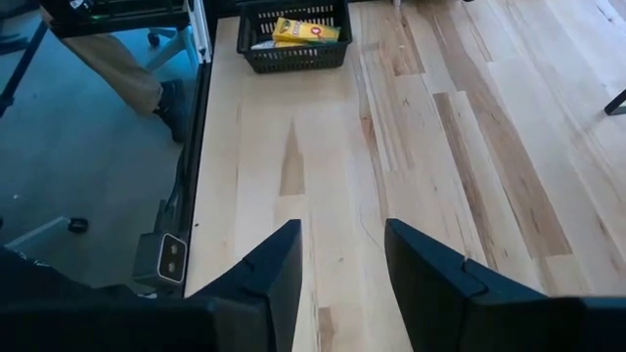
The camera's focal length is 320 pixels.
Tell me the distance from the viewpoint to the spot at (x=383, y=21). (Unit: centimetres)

51.5 cm.

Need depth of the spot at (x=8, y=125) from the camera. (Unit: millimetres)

1614 mm.

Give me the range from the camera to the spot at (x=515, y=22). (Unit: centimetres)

49.0 cm.

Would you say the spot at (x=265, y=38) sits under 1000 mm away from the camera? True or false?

True.

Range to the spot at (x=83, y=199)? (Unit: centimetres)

136.2 cm.

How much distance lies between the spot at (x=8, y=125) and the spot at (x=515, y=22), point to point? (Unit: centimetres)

221.6 cm.

